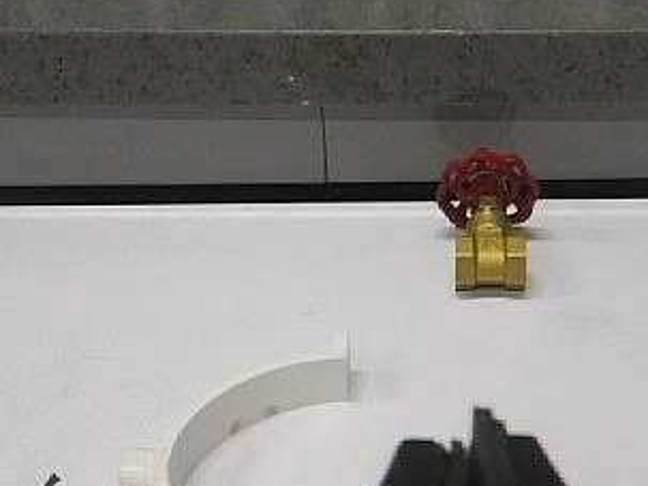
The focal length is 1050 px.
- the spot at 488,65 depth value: 54.0 centimeters
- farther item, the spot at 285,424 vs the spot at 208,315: the spot at 208,315
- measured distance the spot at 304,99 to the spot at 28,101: 14.2 centimeters
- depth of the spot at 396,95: 55.4 centimeters
